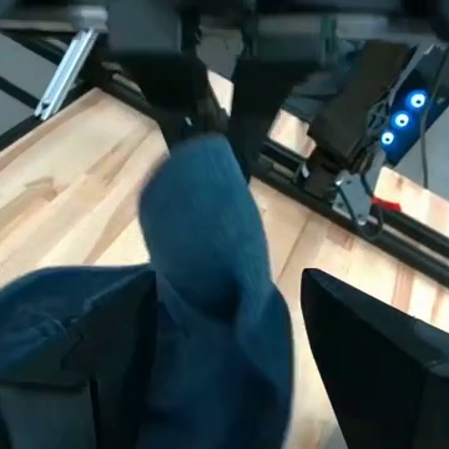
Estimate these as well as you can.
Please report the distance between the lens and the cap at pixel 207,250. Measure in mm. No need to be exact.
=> 89
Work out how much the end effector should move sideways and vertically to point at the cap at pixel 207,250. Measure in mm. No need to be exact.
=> 9 left / 18 up
